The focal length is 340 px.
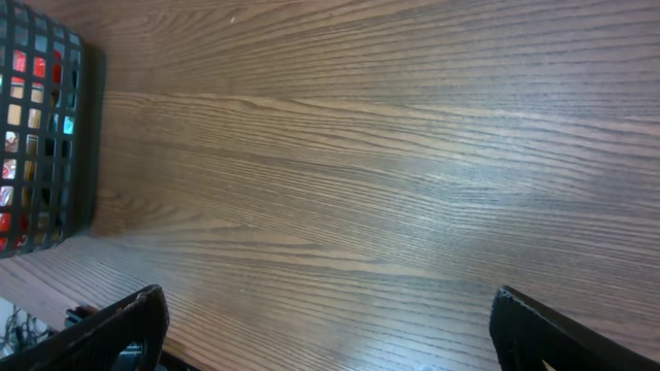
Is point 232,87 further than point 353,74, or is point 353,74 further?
point 232,87

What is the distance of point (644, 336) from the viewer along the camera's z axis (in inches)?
10.18

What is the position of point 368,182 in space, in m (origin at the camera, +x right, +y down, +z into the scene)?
(0.045, -0.001, 0.359)

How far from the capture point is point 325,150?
383mm

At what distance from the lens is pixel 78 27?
23.83 inches

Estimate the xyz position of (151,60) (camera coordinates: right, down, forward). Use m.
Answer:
(-0.274, -0.193, 0.517)

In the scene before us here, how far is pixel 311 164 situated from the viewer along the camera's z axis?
1.276ft

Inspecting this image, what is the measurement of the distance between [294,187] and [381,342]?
0.19 m

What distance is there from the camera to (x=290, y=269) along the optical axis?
394 millimetres

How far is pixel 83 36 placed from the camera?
0.60m

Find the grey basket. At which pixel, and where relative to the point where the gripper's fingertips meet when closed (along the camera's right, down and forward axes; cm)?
(46, 134), offset (-41.2, -10.8, 39.3)

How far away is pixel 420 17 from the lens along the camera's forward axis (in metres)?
0.34

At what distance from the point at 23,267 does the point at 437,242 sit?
2.535 ft

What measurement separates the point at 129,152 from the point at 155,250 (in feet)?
0.54

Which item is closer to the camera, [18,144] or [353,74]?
[353,74]

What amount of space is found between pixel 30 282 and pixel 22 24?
46.7 cm

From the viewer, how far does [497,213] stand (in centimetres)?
30.6

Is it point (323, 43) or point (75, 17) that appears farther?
point (75, 17)
